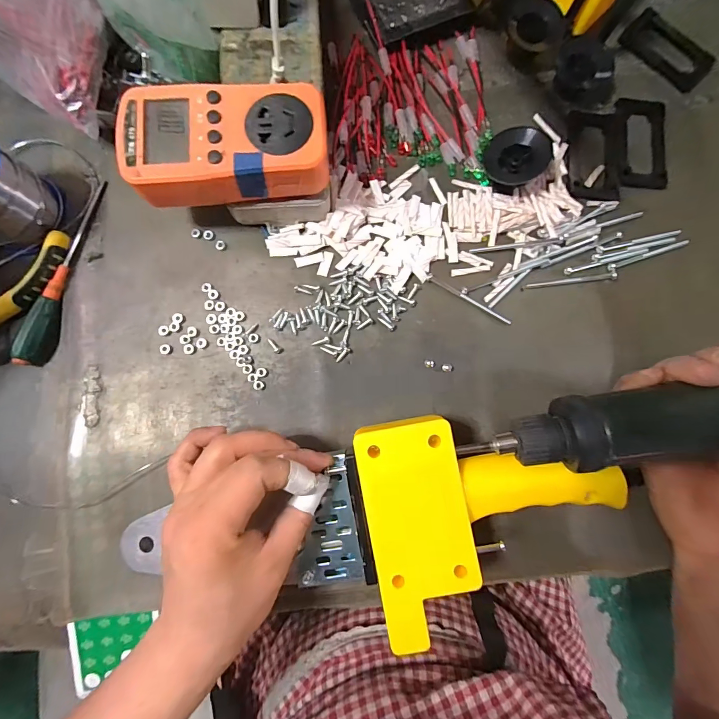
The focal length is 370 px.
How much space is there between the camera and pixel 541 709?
0.711 ft

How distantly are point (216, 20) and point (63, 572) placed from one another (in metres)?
0.402

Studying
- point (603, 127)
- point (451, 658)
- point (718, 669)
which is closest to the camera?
point (718, 669)

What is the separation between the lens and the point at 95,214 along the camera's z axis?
0.937ft

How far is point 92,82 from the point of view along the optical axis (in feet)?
0.767

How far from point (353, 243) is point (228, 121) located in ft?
0.368

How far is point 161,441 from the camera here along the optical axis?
0.262 m

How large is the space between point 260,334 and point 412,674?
0.266 metres

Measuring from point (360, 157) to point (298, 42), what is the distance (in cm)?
9.2

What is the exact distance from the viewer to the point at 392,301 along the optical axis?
281 mm

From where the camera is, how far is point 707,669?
0.210m

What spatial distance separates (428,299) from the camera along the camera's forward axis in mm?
284

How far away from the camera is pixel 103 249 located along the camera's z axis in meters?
0.282

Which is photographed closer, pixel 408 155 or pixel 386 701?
pixel 386 701

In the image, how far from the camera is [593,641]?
959mm

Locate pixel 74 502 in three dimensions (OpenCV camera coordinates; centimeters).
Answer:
(-19.7, 9.9, 25.4)

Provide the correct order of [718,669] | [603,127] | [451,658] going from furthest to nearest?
1. [603,127]
2. [451,658]
3. [718,669]

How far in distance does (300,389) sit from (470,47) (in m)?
0.325

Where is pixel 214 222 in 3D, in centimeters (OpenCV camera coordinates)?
(-11.3, -10.7, 28.7)

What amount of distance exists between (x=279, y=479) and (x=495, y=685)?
20.7 centimetres

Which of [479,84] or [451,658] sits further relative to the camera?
[479,84]

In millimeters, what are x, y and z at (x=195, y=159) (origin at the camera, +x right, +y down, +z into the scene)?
(-101, -123, 225)

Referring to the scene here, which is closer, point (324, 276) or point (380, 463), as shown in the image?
point (380, 463)
